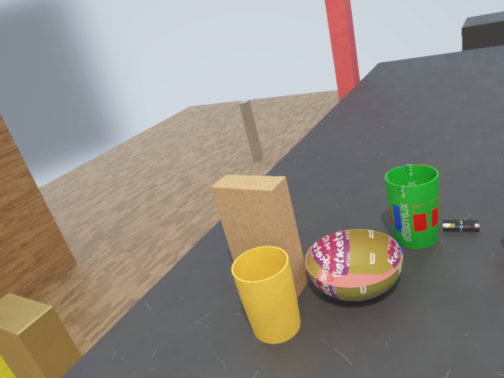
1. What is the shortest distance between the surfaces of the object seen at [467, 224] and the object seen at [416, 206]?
11 millimeters
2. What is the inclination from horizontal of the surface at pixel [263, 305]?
88°
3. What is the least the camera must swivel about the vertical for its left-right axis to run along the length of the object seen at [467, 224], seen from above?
23°
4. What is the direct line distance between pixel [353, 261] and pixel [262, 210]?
188 millimeters
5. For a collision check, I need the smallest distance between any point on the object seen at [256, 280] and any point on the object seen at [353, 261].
32 millimeters
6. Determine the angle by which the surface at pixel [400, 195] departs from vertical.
1°
